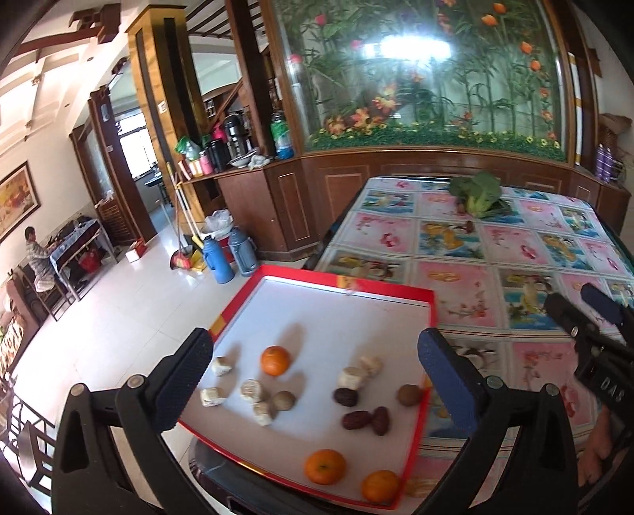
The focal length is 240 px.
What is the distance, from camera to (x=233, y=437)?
0.193m

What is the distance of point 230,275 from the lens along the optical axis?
1.739 meters

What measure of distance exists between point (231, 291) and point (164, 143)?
1396 mm

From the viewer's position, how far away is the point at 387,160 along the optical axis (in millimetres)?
1257

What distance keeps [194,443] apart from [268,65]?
1905 millimetres

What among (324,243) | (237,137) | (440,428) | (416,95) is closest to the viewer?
(440,428)

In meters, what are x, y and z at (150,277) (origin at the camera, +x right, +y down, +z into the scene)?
(-1.665, 0.164, 2.069)

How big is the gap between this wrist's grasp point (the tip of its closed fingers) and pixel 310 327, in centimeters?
18.0

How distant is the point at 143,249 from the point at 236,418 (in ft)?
10.856

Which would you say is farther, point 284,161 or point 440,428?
point 284,161

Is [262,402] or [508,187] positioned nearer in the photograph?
[262,402]

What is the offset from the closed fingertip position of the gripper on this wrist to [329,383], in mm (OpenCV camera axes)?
(17, 96, 107)

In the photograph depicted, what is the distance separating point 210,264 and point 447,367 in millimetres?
1755

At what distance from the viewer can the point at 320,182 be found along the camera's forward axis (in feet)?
4.903

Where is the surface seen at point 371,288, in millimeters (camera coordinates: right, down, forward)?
(77, 37, 325)

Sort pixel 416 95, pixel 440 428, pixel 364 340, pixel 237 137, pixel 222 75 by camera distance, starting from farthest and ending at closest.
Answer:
pixel 222 75
pixel 237 137
pixel 416 95
pixel 364 340
pixel 440 428

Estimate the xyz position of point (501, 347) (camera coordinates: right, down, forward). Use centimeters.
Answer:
(22.9, 10.6, 22.0)

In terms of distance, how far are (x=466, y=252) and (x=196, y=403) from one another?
1.548 ft

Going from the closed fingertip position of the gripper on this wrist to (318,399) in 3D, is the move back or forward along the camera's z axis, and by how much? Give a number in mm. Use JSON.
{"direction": "forward", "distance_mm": 93}

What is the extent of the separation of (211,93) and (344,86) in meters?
4.861

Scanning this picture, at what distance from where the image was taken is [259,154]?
148.1cm

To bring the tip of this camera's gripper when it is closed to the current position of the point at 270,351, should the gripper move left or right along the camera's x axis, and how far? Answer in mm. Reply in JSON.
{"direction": "left", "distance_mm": 47}

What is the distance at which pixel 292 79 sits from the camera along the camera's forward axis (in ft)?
3.896

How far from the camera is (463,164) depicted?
1089 mm

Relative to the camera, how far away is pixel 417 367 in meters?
0.235

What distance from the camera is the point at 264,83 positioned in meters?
1.297

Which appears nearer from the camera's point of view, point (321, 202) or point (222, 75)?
point (321, 202)
